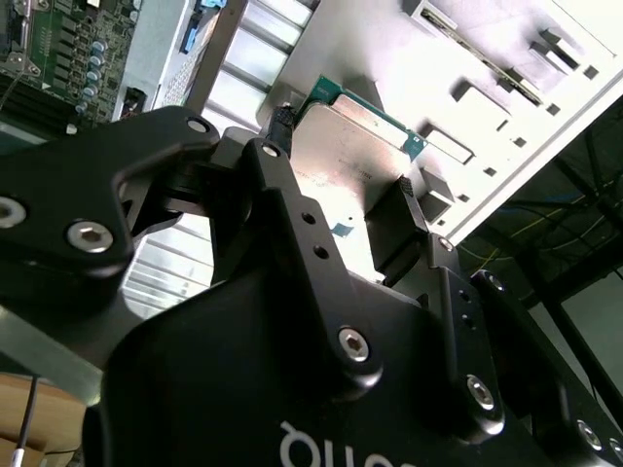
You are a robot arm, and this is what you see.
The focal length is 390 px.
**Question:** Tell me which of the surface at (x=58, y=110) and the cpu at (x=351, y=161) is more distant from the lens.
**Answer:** surface at (x=58, y=110)

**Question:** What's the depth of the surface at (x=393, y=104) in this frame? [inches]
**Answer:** 13.9

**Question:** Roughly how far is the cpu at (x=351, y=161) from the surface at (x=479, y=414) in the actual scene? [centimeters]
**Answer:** 9.6

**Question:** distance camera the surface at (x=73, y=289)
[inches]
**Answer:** 2.4

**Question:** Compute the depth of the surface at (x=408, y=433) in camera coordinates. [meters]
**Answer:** 0.068

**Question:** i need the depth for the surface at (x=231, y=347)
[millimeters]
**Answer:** 66

